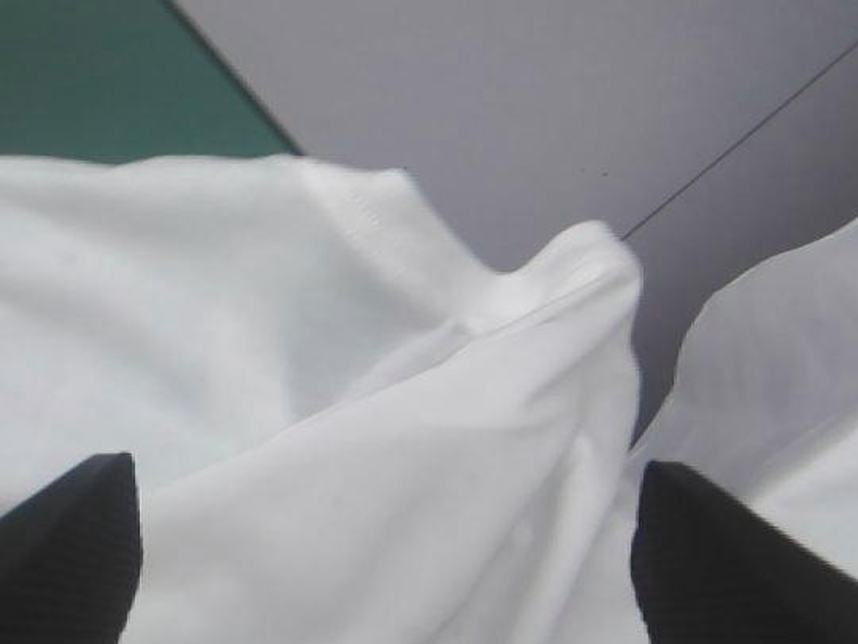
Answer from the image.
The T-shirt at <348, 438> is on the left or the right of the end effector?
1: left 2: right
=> 1
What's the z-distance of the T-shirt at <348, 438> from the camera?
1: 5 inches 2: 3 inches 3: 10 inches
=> 3
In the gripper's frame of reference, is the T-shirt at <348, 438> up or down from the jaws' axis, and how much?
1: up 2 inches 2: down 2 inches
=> 2
